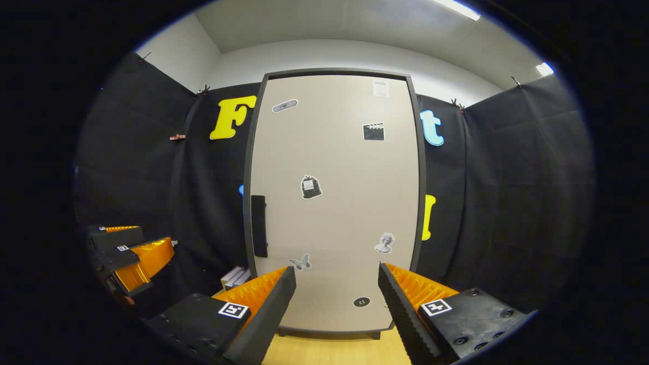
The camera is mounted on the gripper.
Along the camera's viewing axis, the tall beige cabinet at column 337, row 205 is 320mm out.
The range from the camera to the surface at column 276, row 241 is 328mm.
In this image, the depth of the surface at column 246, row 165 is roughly 348mm.
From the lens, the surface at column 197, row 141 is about 796mm away.
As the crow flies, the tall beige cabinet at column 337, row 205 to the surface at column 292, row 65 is 1257mm.
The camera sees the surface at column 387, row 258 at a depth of 301mm.
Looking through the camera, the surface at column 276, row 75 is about 361mm away.
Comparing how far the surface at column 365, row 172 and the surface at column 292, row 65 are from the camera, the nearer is the surface at column 365, row 172.
